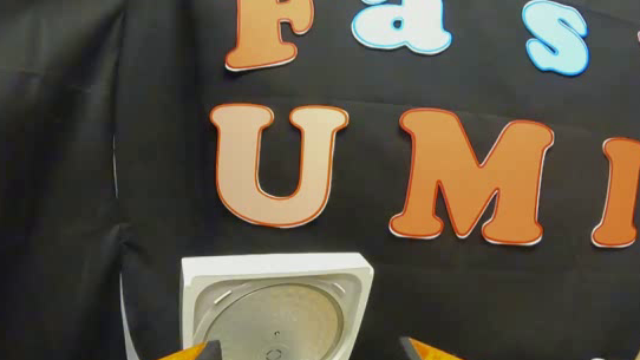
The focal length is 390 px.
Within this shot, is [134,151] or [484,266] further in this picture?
[134,151]

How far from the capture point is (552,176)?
761mm

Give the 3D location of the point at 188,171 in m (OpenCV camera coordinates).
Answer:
(-0.329, -0.025, 0.905)

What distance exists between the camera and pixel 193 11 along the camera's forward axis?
0.911m

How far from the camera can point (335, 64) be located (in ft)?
2.794

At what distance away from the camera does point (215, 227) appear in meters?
0.898

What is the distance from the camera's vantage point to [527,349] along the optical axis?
0.745 metres

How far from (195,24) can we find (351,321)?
0.910 meters

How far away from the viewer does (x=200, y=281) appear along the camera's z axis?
34.0 cm

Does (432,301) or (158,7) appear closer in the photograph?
(432,301)

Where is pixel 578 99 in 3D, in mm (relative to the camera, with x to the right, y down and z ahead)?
(638, -230, 758)

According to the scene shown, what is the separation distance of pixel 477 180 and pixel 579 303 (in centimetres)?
45.7

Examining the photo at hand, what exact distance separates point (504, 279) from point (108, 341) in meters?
1.007

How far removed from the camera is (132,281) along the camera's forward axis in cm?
88.7

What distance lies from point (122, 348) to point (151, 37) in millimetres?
984

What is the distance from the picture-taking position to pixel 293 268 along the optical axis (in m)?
0.388

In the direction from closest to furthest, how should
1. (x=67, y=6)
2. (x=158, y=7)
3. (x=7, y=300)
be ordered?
(x=7, y=300)
(x=67, y=6)
(x=158, y=7)

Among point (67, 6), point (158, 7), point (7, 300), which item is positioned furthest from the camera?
point (158, 7)

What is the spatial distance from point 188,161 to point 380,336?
677 millimetres

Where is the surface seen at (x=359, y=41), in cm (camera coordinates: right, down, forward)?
(9.6, -37.6, 84.6)

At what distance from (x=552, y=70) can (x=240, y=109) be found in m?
0.782

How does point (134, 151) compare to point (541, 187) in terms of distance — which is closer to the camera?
point (541, 187)

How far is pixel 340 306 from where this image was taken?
17.48 inches
